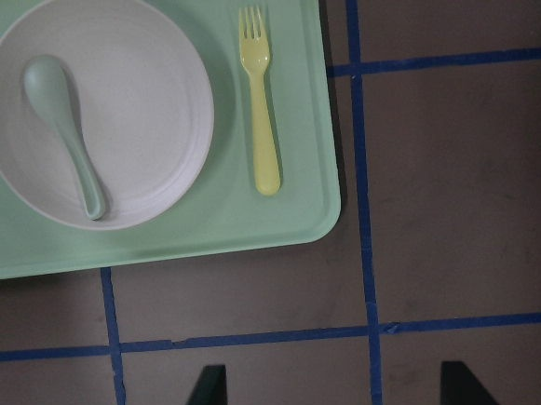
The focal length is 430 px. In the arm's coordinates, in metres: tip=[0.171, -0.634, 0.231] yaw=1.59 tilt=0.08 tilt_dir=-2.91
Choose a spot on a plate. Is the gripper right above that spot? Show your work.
Plate: pixel (142, 87)
Spot straight below the gripper: (320, 281)
Gap right in the picture ≈ -0.153 m
Gap up in the picture ≈ 0.178 m
Picture right, in the arm's axes = (cos(yaw), sin(yaw)) = (cos(1.59), sin(1.59)) = (-0.019, 1.000)
Picture up, in the arm's axes = (-sin(yaw), cos(yaw)) = (-1.000, -0.019)
Move = gap right × picture right + gap up × picture up = -0.153 × (-0.019, 1.000) + 0.178 × (-1.000, -0.019) = (-0.175, -0.156) m
Goal = tip + move = (0.171, -0.634) + (-0.175, -0.156) = (-0.004, -0.790) m
Distance to move = √((-0.175)² + (-0.156)²) = 0.234 m
Lined up (within 0.02 m)? 0.234 ≥ 0.02, so no
